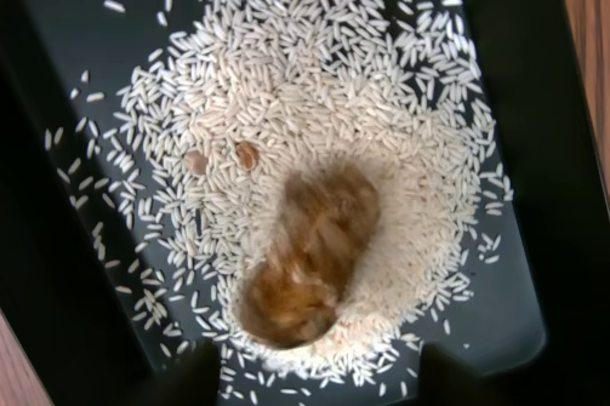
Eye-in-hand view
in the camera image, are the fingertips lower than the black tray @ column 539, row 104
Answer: Yes.
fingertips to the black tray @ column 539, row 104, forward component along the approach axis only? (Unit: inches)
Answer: 2.4 in forward.
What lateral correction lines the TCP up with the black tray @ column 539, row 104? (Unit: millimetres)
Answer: Just about 72 mm to the right.
